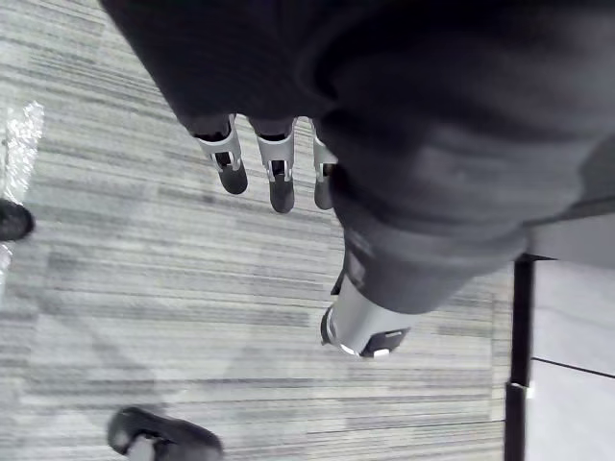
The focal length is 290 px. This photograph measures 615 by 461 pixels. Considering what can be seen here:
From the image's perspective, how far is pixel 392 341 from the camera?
152mm

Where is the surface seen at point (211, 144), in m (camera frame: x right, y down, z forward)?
(-0.046, -0.042, 0.129)

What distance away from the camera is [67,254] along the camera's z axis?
1.538 ft

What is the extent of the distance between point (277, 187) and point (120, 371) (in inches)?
19.30

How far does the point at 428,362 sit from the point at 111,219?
743mm

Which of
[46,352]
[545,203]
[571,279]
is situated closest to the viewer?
[545,203]

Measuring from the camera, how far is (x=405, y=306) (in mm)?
108

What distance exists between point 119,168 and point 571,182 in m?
0.590

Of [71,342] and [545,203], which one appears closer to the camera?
[545,203]

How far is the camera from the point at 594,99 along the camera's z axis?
4.8 cm

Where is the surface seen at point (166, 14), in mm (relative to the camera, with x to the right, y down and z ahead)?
(-30, -45, 58)

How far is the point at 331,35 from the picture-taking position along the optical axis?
0.055 meters

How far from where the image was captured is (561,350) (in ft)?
2.395

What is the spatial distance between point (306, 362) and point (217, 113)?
59.8cm

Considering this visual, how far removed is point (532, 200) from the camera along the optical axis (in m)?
0.064

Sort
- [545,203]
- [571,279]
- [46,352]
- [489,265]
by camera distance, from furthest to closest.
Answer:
1. [571,279]
2. [46,352]
3. [489,265]
4. [545,203]

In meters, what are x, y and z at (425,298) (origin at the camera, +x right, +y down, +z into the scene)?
(0.040, 0.021, 0.107)

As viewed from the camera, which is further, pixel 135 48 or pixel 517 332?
pixel 517 332

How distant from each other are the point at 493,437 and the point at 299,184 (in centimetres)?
85.7

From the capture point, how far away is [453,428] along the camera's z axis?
0.742 metres

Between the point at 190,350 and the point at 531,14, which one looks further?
the point at 190,350

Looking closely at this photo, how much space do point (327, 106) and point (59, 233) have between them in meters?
0.573

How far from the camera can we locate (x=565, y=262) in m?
0.751
